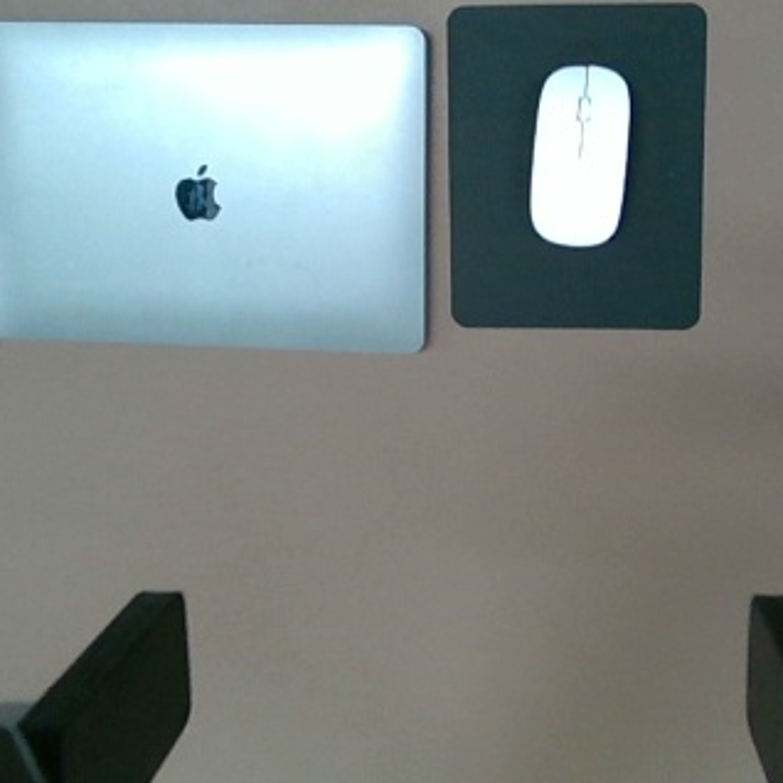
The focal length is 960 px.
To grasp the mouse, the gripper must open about 5.7cm.
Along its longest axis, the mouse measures 11.5cm.
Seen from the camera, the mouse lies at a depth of 59.9cm.
